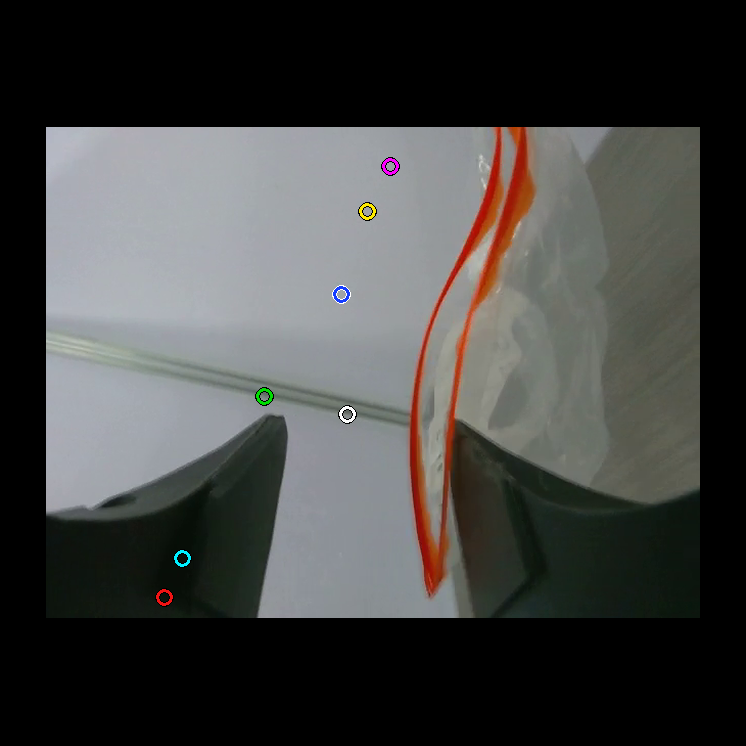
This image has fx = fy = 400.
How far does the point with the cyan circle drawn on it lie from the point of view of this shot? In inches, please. 2.7in
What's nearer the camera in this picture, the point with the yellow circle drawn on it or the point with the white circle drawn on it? The point with the yellow circle drawn on it
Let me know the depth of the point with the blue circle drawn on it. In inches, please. 26.4in
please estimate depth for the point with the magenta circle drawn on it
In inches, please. 20.8in
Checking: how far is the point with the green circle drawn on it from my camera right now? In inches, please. 31.5in
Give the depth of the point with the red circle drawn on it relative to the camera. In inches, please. 2.6in
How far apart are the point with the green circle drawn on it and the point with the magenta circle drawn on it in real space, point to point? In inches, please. 19.0in
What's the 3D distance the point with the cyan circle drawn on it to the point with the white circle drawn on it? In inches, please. 30.8in
